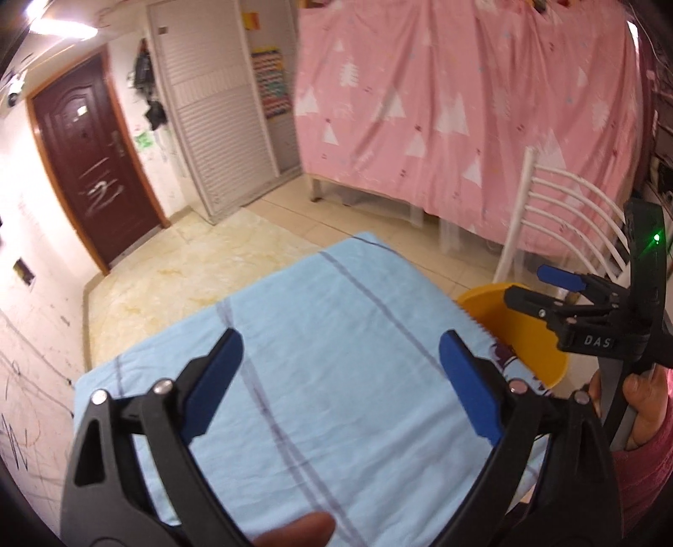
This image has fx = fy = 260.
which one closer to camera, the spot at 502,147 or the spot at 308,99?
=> spot at 502,147
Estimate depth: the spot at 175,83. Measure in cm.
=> 120.2
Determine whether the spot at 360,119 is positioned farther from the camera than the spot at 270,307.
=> Yes.
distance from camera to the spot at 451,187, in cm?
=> 117.2
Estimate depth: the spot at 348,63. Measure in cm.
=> 116.8
